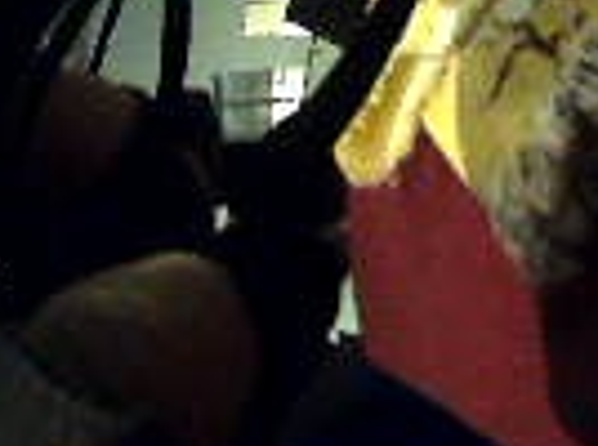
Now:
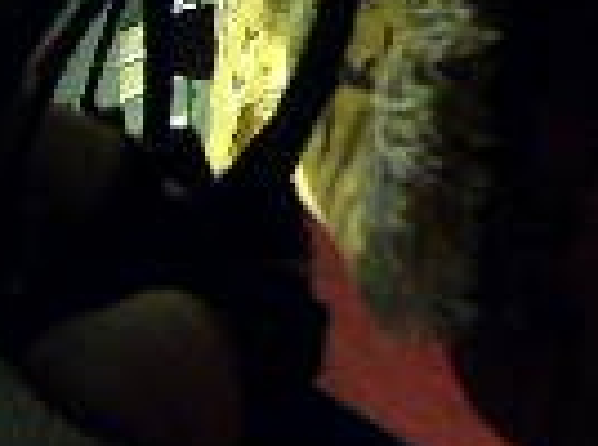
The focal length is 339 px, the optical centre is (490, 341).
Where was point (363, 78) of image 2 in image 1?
[548, 45]
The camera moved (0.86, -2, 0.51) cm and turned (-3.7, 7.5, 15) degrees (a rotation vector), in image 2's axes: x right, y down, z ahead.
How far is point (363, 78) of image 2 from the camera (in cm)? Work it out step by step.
In image 1: (548, 45)
Lens distortion: too large to triangulate
Depth by eye: about 4.1 cm
